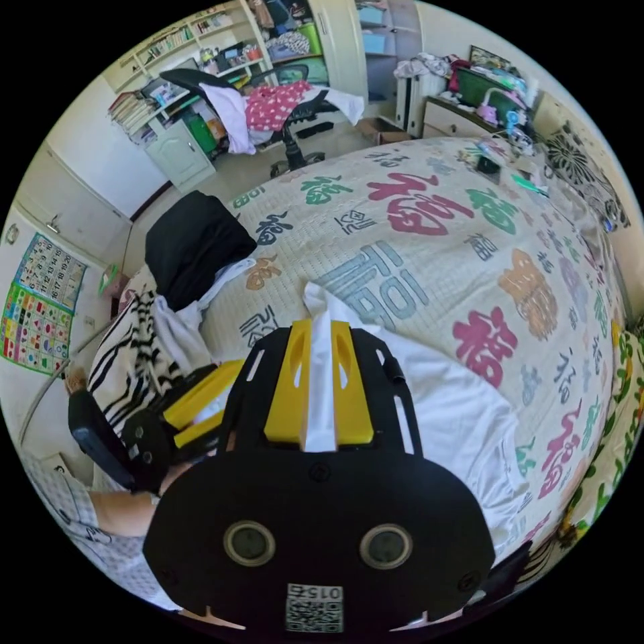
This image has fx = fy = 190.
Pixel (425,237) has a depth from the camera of 29.5 centimeters.
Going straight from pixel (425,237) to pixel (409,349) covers 21.4 centimeters.
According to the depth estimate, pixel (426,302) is 26.8 centimeters from the camera.
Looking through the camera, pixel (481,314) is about 24.9 centimeters away.
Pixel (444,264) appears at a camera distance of 27.4 centimeters.
